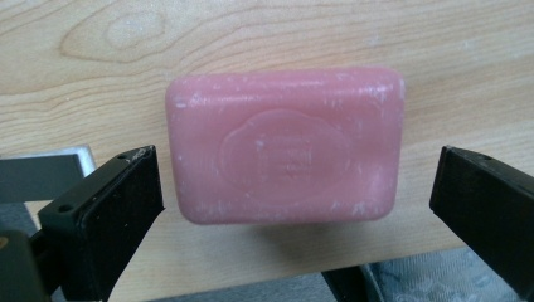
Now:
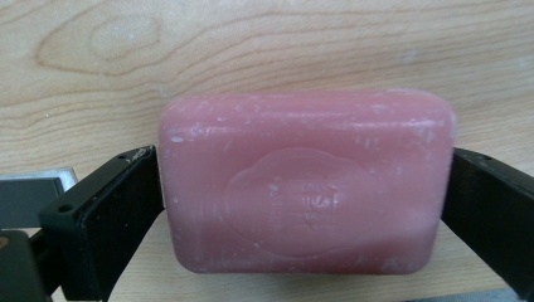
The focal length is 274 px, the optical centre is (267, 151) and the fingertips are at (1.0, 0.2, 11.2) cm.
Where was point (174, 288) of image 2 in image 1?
[178, 255]
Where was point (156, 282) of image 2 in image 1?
[162, 249]
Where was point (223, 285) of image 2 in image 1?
[222, 250]
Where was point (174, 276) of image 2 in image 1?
[178, 243]
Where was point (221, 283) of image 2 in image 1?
[220, 249]
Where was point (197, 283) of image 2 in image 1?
[198, 249]
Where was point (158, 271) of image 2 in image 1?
[163, 239]
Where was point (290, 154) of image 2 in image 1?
[273, 117]
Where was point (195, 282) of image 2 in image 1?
[197, 248]
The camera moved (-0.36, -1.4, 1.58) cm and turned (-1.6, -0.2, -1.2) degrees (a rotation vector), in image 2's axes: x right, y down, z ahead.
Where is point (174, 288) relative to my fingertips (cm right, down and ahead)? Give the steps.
Same point in image 1: (178, 255)
Lens distortion: small
Without the rotation = (178, 255) rotated by (1.6, 0.2, 1.2) degrees = (178, 244)
Shift in y = 244 − 288 = -44 px
Pixels from centre = 244 − 151 = 93 px
Depth = (focal length × move down − pixels from centre × move ahead) / shift = (274 × (-1.4) − 93 × 1.58) / (-44) = (-383.6 − 146.94) / (-44) = -530.54 / (-44) = 12.1 cm
Right of the camera = (x − centre x) × depth / focal length = (174 − 267) × 12.1 / 274 = -4.1 cm
Down from the camera = (y − centre y) × depth / focal length = (288 − 151) × 12.1 / 274 = 6.0 cm
Offset = (right, down, depth) − fingertips = (-4.1, 6.0, 12.1) − (1.0, 0.2, 11.2) = (-5.1, 5.8, 0.9) cm
Between the fingers? no
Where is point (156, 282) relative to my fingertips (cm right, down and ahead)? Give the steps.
Same point in image 1: (162, 249)
Lens distortion: small
Without the rotation = (162, 249) rotated by (1.6, 0.2, 1.2) degrees = (162, 238)
Shift in y = 238 − 282 = -44 px
Pixels from centre = 238 − 151 = 87 px
Depth = (focal length × move down − pixels from centre × move ahead) / shift = (274 × (-1.4) − 87 × 1.58) / (-44) = (-383.6 − 137.46) / (-44) = -521.06 / (-44) = 11.8 cm
Right of the camera = (x − centre x) × depth / focal length = (156 − 267) × 11.8 / 274 = -4.8 cm
Down from the camera = (y − centre y) × depth / focal length = (282 − 151) × 11.8 / 274 = 5.6 cm
Offset = (right, down, depth) − fingertips = (-4.8, 5.6, 11.8) − (1.0, 0.2, 11.2) = (-5.8, 5.4, 0.6) cm
Between the fingers? no
